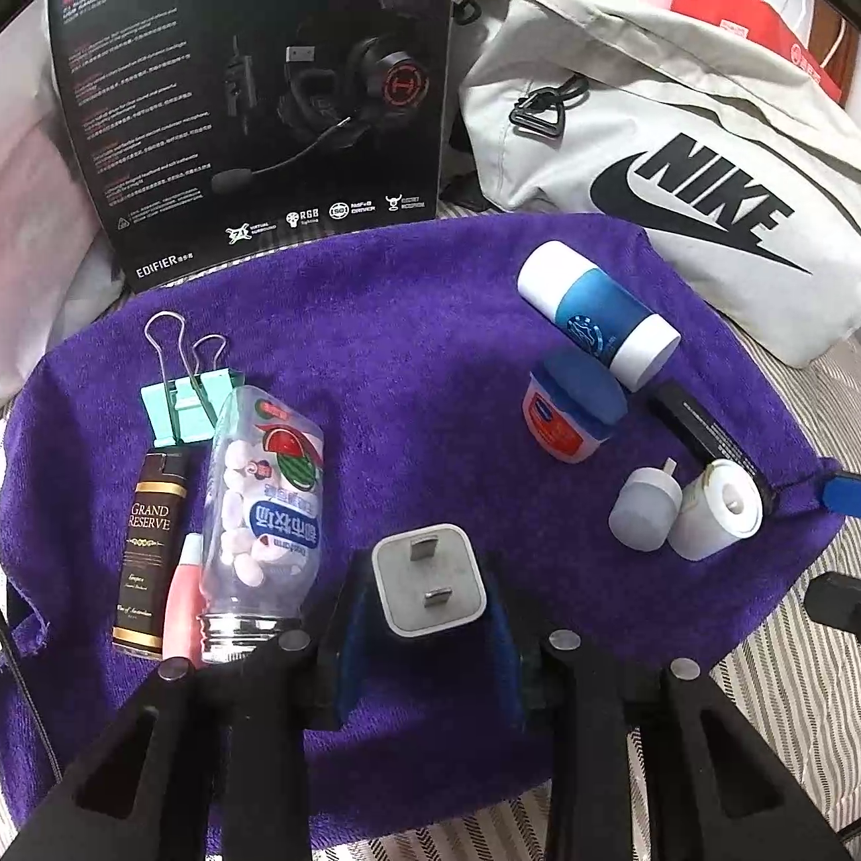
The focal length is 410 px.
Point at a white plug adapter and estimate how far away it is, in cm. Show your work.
Pixel: (430, 580)
Endpoints: (378, 594), (478, 566)
Apparent size = sqrt((478 - 378)^2 + (594 - 566)^2) = 104 px
Actual size: about 2.7 cm
Depth = focal length * actual size / apparent size = 410 * 2.7 / 104 = 10.6 cm
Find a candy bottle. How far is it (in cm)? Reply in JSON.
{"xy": [263, 510], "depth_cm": 10.2}
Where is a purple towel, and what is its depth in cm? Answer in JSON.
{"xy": [408, 345], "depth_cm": 17.4}
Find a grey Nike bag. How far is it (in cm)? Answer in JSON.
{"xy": [687, 159], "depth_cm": 14.4}
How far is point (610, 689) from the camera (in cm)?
6.1
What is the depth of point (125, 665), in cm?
10.2
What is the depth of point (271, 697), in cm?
6.0
